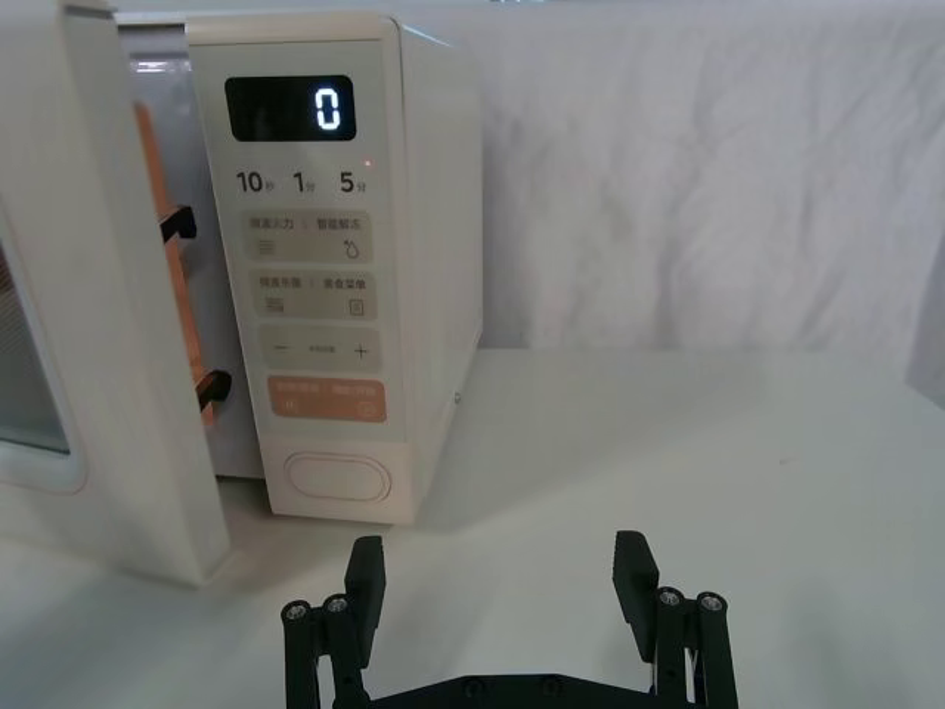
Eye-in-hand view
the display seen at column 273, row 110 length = 51 mm
